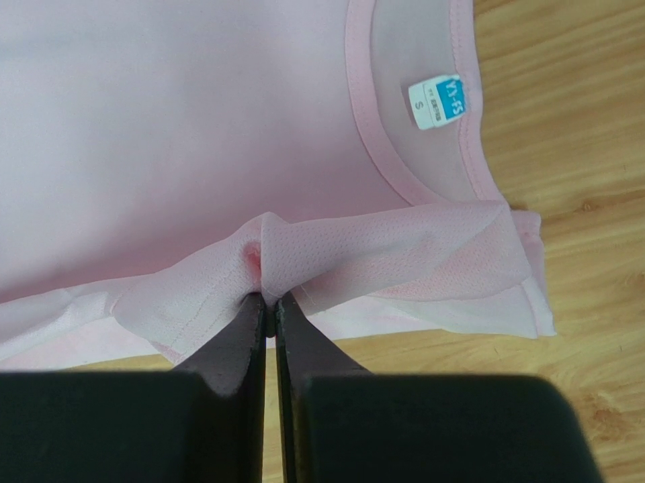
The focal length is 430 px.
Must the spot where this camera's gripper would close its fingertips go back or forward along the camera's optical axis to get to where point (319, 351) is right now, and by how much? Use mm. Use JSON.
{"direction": "back", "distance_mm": 61}

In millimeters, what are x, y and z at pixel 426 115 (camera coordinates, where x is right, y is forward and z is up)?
(58, 253, 72)

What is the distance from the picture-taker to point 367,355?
0.951 feet

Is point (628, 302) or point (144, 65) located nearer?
point (144, 65)

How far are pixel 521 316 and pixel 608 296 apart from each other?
77mm

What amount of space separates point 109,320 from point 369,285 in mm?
197

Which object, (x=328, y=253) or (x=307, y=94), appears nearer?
(x=328, y=253)

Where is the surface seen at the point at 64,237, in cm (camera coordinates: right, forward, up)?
(-16.8, 26.6, 0.3)

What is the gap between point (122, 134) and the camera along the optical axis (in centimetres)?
25.1

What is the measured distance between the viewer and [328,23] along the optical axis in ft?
0.785

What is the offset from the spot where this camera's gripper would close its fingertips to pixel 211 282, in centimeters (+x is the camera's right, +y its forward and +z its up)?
(-2.3, 0.4, 0.2)

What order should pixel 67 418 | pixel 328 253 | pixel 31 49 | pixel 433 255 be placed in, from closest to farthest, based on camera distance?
pixel 67 418 → pixel 328 253 → pixel 433 255 → pixel 31 49

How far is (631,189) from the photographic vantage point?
0.266m

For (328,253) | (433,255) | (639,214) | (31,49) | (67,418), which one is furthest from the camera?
(639,214)

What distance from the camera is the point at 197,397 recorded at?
0.114ft

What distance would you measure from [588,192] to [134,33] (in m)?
0.277

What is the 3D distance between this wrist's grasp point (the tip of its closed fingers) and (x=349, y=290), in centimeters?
2.9

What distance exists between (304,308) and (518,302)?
0.139 metres

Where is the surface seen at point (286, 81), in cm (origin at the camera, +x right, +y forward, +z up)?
(-2.1, 24.6, 9.2)

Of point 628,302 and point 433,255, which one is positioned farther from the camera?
point 628,302

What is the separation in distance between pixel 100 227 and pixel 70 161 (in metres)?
0.045

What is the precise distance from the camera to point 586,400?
0.300 metres

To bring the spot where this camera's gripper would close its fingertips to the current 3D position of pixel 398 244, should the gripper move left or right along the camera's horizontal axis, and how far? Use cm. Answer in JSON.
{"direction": "right", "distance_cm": 4.2}

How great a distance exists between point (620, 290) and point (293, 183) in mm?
209

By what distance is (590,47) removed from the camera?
246 mm

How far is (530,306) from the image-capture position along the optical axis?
245mm

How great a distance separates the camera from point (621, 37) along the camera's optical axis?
0.245m
